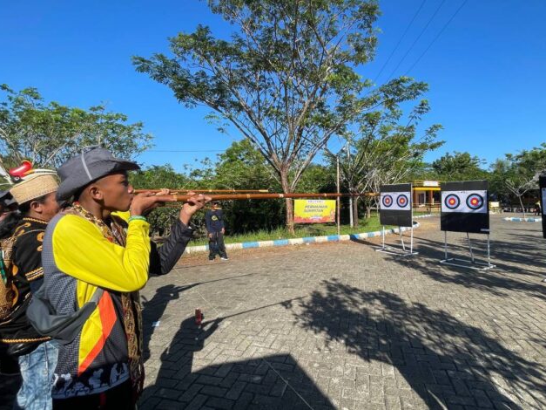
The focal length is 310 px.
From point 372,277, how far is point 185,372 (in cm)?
485

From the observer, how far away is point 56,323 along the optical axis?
1460 mm

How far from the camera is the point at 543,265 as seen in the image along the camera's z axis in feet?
25.1

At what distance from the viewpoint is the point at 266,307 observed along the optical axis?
212 inches

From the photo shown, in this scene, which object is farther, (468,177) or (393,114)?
(468,177)

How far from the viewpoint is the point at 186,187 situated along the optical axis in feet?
46.1

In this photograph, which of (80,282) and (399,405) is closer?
(80,282)

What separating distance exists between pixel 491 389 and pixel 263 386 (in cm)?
224

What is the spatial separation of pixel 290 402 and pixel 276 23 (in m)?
11.9

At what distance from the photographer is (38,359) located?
2.18 metres

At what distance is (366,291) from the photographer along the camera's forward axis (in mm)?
6059

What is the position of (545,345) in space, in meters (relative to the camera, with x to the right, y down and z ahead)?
(3.37, 1.74, 3.62)

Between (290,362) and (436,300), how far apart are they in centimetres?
328

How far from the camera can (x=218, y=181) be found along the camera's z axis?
1422 centimetres

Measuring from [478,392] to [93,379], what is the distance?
129 inches

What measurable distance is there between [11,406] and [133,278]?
114 inches

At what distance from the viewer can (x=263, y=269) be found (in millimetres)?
8371

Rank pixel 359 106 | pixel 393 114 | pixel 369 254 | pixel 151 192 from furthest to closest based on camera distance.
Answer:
pixel 393 114, pixel 359 106, pixel 369 254, pixel 151 192

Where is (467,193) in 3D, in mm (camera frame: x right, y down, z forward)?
(5452, -328, 8359)

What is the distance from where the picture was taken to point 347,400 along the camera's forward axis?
287cm

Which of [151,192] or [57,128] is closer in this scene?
[151,192]

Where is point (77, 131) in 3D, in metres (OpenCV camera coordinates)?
(-10.00, -3.78, 16.68)

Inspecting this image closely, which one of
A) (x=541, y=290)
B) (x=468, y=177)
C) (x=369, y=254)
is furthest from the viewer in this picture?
(x=468, y=177)
